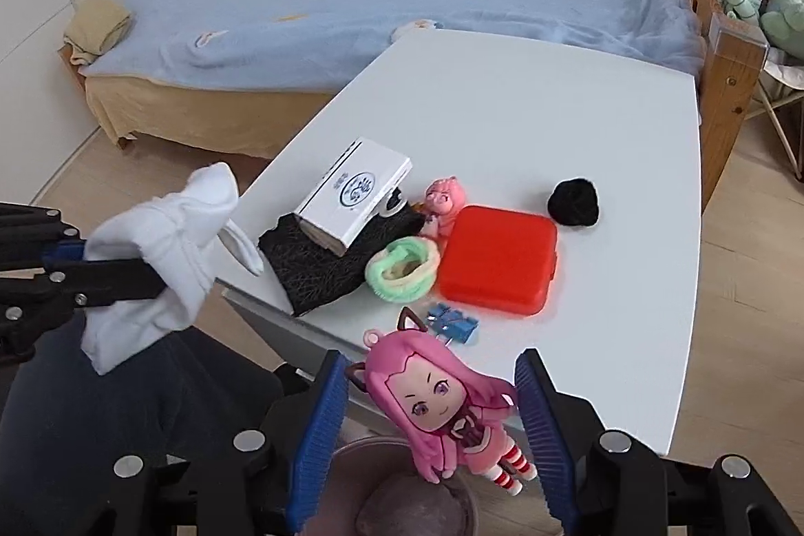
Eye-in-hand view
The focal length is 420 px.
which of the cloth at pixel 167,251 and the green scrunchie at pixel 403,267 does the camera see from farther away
the green scrunchie
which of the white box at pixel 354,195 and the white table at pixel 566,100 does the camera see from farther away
the white table
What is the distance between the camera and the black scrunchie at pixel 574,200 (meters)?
0.258 m
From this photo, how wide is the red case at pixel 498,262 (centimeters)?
6.4 cm
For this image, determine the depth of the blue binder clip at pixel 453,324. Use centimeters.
22.8 cm
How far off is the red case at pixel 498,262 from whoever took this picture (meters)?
0.232 m
